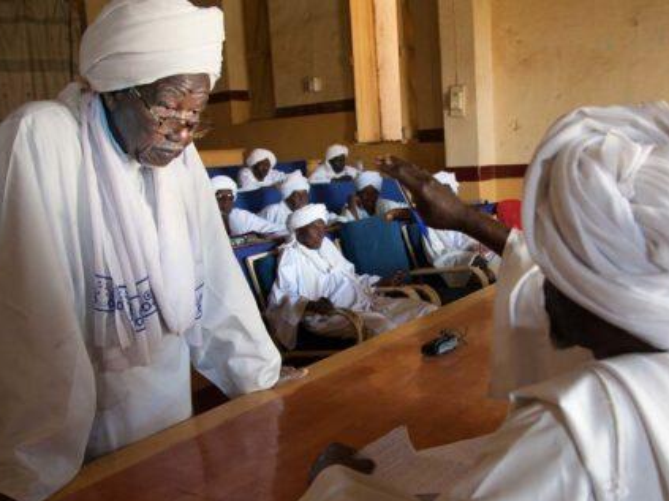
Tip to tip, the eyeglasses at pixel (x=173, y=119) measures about 0.17 m.
